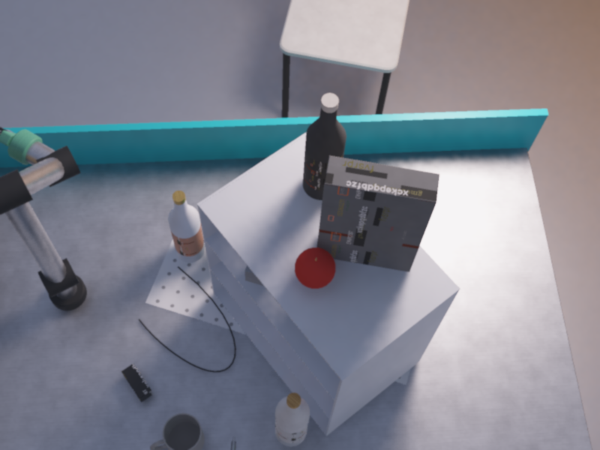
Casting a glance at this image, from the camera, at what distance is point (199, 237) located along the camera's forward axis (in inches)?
80.31

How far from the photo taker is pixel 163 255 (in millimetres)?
2145

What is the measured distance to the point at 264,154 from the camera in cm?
226.8

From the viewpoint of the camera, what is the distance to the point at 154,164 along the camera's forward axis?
7.431 feet

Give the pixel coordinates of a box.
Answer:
(375, 212)

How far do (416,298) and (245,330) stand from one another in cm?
61.1

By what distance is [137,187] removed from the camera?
2.232 meters

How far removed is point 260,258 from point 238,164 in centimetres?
71.4

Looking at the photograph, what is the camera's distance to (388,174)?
135.7cm

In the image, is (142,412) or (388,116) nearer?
(142,412)

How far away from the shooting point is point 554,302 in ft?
6.953

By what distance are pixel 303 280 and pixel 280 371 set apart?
0.542 meters

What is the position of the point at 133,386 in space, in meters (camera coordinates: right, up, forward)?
(-0.401, -0.389, 1.951)

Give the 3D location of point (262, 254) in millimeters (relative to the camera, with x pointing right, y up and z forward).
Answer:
(-75, -59, 1609)

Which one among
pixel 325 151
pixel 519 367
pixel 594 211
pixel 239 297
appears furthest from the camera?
pixel 594 211

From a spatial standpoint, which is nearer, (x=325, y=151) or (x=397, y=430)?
(x=325, y=151)

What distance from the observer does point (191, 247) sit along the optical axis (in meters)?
2.056

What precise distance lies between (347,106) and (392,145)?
3.876ft
